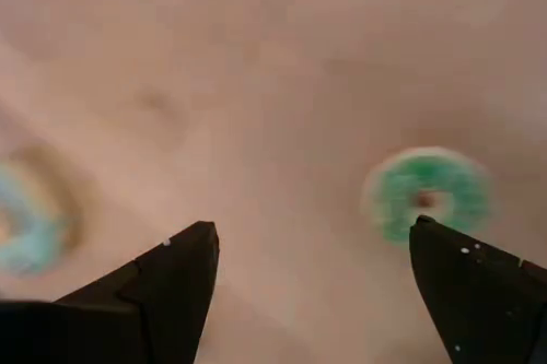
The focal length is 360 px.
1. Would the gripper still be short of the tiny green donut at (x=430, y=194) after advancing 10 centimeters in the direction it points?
No.
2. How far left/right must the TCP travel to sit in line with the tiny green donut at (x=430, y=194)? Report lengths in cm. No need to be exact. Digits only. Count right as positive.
6
